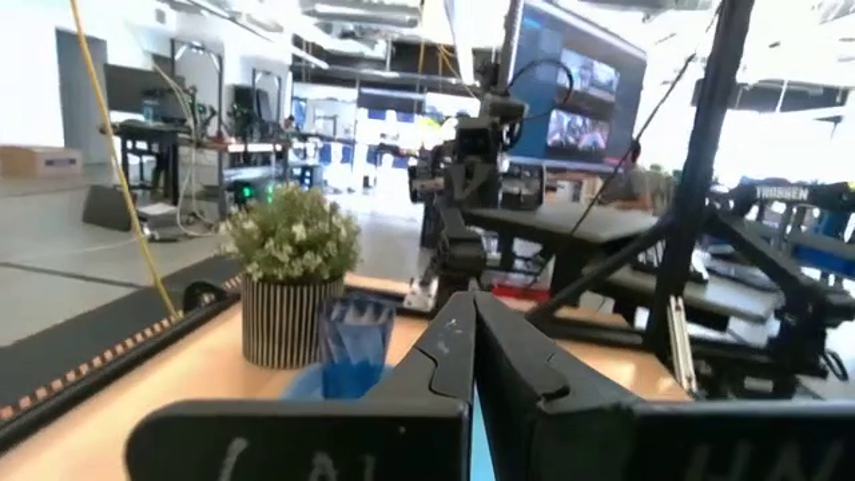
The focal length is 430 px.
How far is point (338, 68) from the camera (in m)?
5.305
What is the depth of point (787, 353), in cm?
75.0
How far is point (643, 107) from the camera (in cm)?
154.8
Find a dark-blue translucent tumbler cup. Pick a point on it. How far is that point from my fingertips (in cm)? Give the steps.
Where the fingertips would meet: pixel (471, 320), depth ~ 11.0 cm
Dark-blue translucent tumbler cup: pixel (357, 321), depth ~ 50.6 cm
Ahead = object depth - fingertip depth = 50.6 - 11.0 = 39.6 cm
Right of the fingertips ~ -9.6 cm
Down from the fingertips ~ 7.0 cm
Total distance = sqrt(ahead**2 + right**2 + down**2) = sqrt(39.6**2 + (-9.6)**2 + 7.0**2) = 41.3 cm
